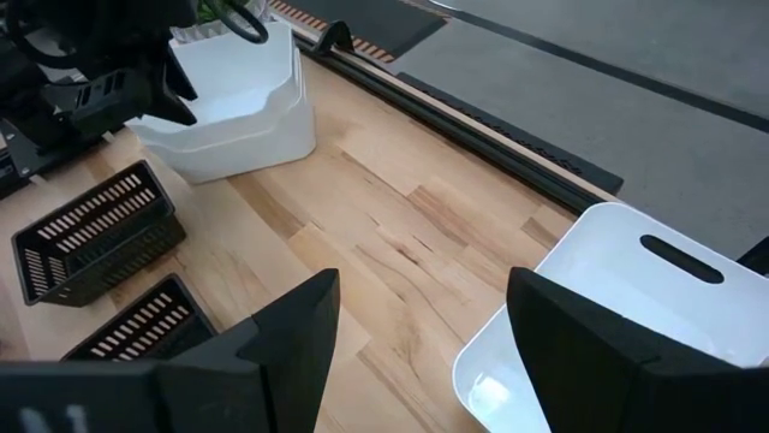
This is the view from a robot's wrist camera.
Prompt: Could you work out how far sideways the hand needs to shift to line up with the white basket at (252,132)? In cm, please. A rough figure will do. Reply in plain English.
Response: The left/right gap between the gripper fingers and the white basket at (252,132) measures 17 centimeters to the left.

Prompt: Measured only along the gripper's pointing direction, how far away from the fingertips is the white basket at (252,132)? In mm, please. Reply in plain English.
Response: The approach-axis offset between the TCP and the white basket at (252,132) is 341 millimeters.

